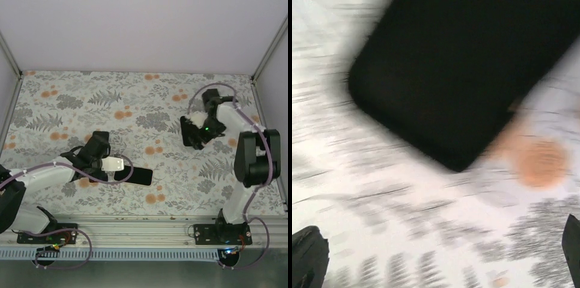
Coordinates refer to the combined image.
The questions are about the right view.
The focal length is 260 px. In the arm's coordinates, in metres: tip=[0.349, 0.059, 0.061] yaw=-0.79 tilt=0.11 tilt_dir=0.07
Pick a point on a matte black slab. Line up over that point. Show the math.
Matte black slab: at (471, 72)
Spot straight below the gripper: (444, 174)
Error right in the picture ≈ 0.014 m
Error up in the picture ≈ 0.055 m
Picture right, in the arm's axes = (cos(yaw), sin(yaw)) = (cos(-0.79), sin(-0.79)) = (0.704, -0.710)
Picture up, in the arm's axes = (-sin(yaw), cos(yaw)) = (0.710, 0.704)
Move = error right · picture right + error up · picture up = 0.014 · (0.704, -0.710) + 0.055 · (0.710, 0.704) = (0.049, 0.029) m
Target = tip + move = (0.349, 0.059) + (0.049, 0.029) = (0.398, 0.088) m
Distance to move = √(0.049² + 0.029²) = 0.057 m
Already lined up (within 0.02 m)? 0.057 ≥ 0.02, so no
